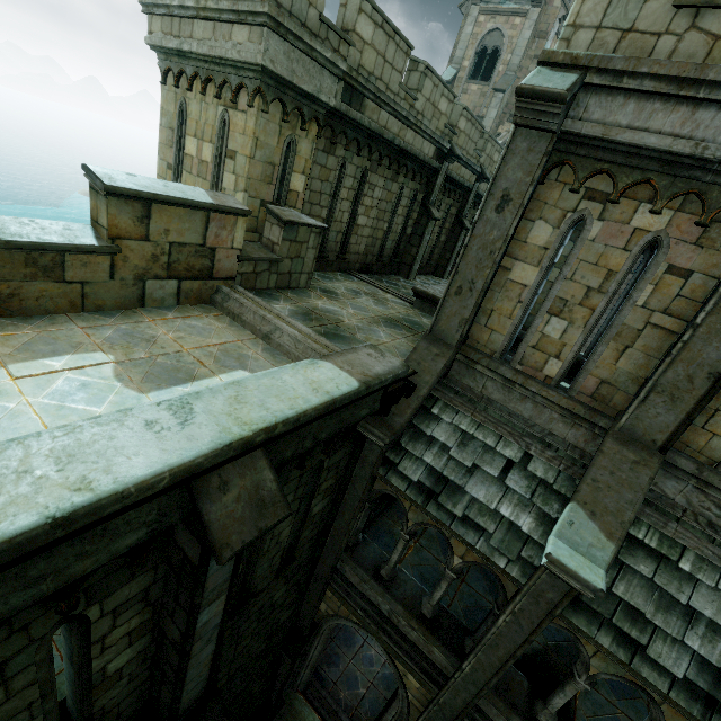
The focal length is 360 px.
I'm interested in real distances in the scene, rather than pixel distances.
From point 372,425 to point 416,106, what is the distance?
30.8 ft

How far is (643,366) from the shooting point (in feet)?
16.8

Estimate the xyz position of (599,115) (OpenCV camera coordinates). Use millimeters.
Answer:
(3110, -3183, 4684)

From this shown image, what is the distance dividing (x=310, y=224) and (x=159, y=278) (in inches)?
130

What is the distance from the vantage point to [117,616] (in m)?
3.50

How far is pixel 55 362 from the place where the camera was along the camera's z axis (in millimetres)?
4082

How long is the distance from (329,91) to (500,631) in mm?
10579

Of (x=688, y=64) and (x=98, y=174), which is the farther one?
(x=98, y=174)

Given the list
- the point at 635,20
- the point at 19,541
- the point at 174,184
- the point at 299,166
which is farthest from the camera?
the point at 299,166

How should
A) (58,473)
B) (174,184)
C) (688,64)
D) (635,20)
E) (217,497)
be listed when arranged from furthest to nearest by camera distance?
1. (174,184)
2. (635,20)
3. (688,64)
4. (217,497)
5. (58,473)

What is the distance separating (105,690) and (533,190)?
831cm

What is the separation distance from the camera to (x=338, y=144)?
894cm

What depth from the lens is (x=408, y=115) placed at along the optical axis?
9.87m

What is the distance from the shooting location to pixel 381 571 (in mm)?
7199

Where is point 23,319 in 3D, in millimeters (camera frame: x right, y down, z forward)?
(-4332, -528, 4629)

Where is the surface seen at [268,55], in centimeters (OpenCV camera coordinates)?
(-164, -544, 643)

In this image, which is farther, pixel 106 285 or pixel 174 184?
pixel 174 184

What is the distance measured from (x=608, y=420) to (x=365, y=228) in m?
8.68

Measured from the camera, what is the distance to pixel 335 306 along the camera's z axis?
8148mm

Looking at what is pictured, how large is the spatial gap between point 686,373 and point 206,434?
5758 mm

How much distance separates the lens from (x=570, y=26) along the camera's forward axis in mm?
4707

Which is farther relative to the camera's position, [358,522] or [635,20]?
[358,522]

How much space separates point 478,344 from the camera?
21.0 feet
